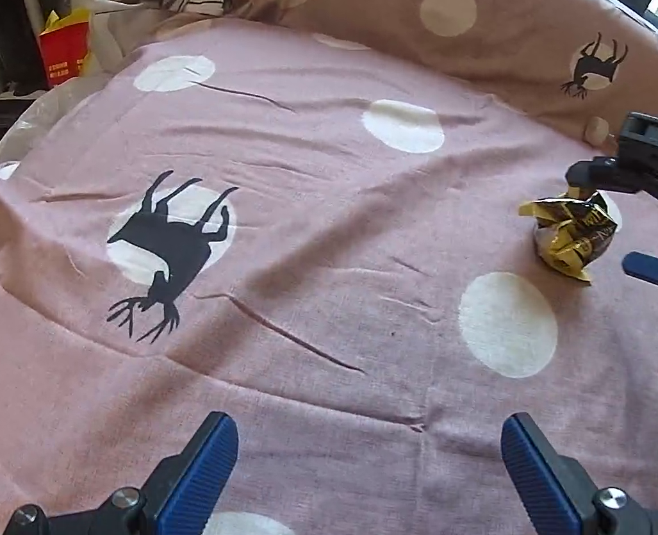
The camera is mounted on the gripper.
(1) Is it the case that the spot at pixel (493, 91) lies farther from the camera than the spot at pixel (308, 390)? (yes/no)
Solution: Yes.
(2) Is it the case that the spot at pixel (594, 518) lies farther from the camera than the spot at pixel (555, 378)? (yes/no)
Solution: No.
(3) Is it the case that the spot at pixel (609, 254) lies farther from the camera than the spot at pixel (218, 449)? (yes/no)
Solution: Yes.
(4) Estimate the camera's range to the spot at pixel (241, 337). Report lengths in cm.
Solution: 17.2 centimetres.
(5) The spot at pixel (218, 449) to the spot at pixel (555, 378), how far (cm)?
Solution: 18.2 centimetres.
